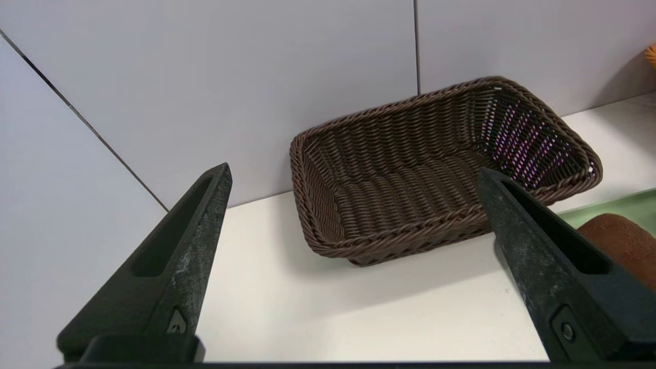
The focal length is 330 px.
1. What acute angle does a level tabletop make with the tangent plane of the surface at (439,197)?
0 degrees
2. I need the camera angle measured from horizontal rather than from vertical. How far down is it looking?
45 degrees
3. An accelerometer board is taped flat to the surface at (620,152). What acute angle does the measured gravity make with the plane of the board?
90 degrees
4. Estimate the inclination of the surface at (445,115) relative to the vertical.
7 degrees
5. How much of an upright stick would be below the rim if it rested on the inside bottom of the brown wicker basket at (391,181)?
9 centimetres
